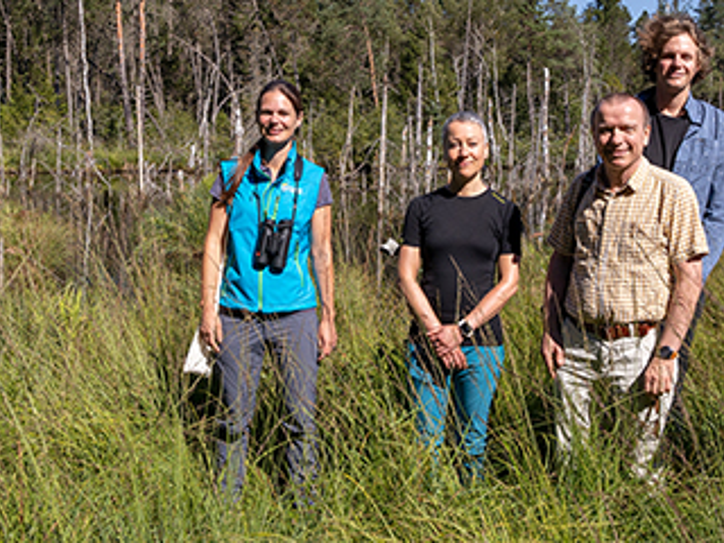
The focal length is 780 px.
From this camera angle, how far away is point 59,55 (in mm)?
44728

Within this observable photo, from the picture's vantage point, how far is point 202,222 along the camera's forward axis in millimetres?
8244

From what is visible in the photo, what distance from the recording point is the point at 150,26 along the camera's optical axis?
117 feet

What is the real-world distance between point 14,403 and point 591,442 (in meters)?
1.97

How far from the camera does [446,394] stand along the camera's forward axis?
94.0 inches

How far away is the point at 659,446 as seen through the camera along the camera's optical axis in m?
2.16

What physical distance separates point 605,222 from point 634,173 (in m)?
0.16

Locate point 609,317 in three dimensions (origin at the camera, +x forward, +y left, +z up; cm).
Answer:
(211, -68, -13)

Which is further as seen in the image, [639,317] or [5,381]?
[5,381]

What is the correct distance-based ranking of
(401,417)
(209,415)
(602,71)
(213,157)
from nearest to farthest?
(401,417)
(209,415)
(213,157)
(602,71)

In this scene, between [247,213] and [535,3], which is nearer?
[247,213]

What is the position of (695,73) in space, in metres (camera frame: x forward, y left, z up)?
(2.41, -1.06, 0.63)

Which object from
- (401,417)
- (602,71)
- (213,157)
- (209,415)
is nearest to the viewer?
(401,417)

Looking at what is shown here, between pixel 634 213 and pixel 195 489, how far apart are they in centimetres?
142

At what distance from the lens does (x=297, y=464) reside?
2542mm

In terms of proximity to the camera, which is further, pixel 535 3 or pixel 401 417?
pixel 535 3

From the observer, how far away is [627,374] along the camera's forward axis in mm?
2141

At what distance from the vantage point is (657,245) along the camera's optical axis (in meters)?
2.09

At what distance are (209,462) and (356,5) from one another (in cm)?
3959

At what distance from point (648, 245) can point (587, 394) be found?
0.47 metres

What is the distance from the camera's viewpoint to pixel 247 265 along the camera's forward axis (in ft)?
8.37

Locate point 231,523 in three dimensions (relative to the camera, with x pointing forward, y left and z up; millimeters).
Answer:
(2073, 342, -666)

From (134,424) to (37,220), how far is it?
8660 millimetres
